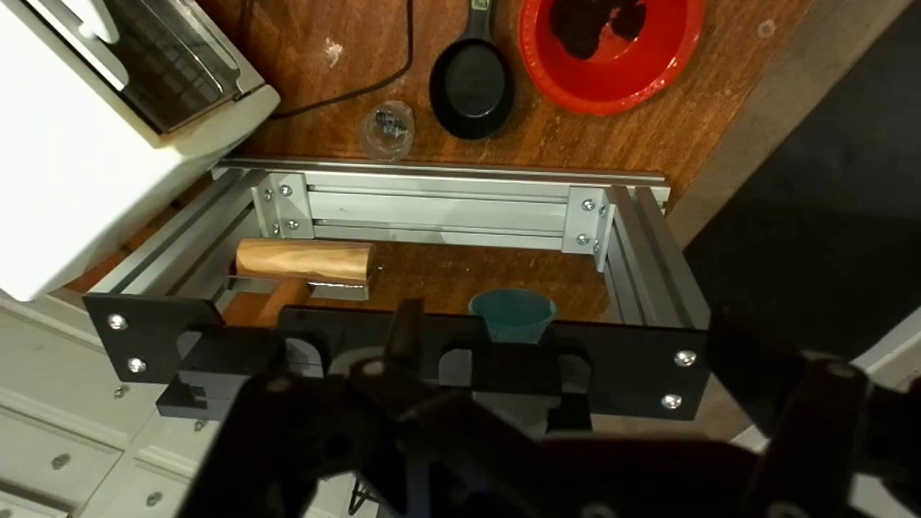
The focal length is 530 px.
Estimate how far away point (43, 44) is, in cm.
32.3
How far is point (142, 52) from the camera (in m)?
0.397
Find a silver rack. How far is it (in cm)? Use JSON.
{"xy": [438, 209], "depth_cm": 55.3}
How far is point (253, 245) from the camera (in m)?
0.450
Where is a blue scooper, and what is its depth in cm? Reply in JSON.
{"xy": [512, 312], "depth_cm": 40.8}
